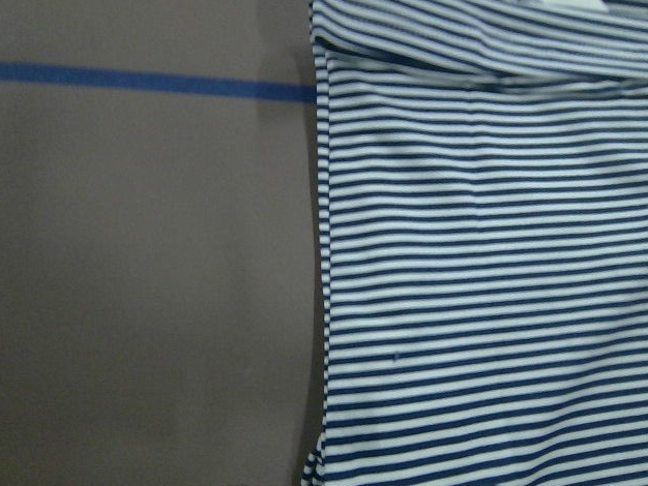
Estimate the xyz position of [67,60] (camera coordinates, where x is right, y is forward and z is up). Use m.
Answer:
(-0.107, 0.201, 0.076)

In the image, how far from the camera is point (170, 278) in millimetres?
194

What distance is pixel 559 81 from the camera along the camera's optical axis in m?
0.237

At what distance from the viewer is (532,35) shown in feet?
0.768

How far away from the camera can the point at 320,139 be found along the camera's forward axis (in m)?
0.212

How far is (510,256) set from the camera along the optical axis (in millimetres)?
220

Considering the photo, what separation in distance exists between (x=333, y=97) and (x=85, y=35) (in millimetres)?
108

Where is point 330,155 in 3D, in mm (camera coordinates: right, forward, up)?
(3, 213, 39)

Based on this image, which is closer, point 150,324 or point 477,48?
point 150,324

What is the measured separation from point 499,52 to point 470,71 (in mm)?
17

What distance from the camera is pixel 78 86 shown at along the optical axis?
20.1 cm

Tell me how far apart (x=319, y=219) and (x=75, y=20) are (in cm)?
13.3

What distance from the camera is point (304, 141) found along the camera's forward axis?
20.7cm

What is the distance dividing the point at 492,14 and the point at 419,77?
0.048 meters

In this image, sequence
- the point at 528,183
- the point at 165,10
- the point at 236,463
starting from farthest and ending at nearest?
the point at 528,183 → the point at 165,10 → the point at 236,463

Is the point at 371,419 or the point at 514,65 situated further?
the point at 514,65

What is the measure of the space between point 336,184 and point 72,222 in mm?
109

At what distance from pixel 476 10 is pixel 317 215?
4.92 inches

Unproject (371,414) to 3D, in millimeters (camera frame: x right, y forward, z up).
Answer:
(19, 198, -71)

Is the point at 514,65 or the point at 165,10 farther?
the point at 514,65

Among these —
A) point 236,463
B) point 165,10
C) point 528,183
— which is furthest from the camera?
point 528,183

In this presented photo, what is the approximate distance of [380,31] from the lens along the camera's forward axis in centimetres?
21.6

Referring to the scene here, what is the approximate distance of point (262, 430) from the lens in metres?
0.187
